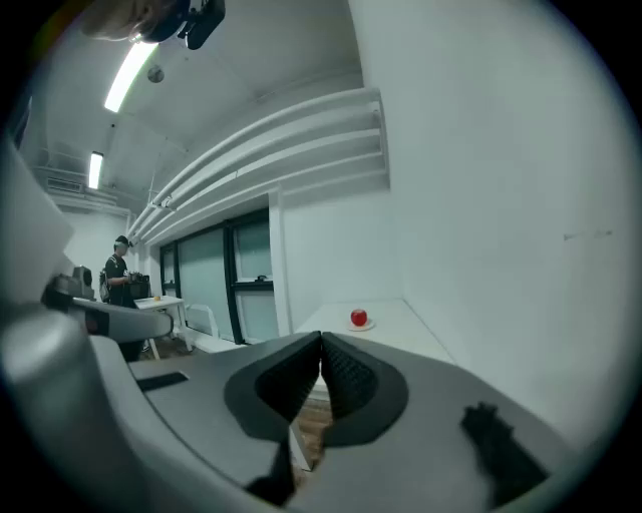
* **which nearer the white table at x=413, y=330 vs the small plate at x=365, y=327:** white table
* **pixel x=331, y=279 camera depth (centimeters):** 113
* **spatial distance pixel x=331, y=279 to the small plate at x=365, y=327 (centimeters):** 53
